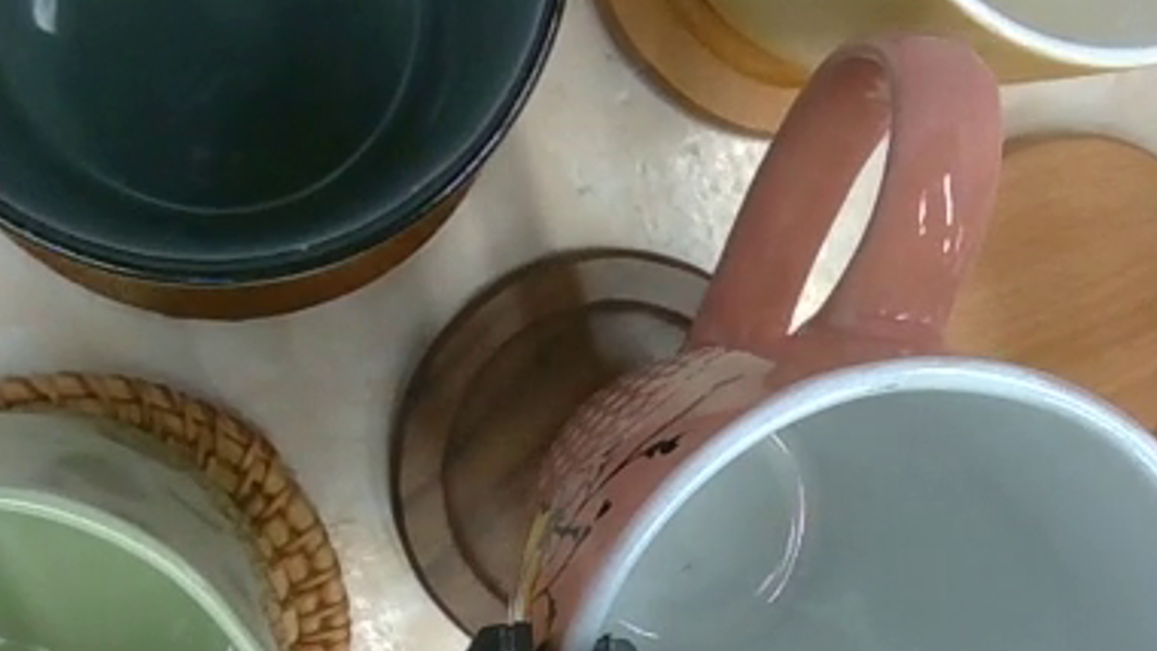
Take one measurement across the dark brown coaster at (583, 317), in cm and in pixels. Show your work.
Actual span: about 7.5 cm
Edges: (415, 564), (615, 251)
Span in pixels = sqrt((615 - 415)^2 + (564 - 251)^2) = 371 px
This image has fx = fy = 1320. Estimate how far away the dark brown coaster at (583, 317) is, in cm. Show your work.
Distance = focal length * actual span / span in pixels = 1320 * 7.5 / 371 = 26.7 cm
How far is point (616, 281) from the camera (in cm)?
26.5
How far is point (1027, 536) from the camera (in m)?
0.17
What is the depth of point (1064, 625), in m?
0.17
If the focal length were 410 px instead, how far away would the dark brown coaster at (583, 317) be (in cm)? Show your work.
Distance = focal length * actual span / span in pixels = 410 * 7.5 / 371 = 8.3 cm
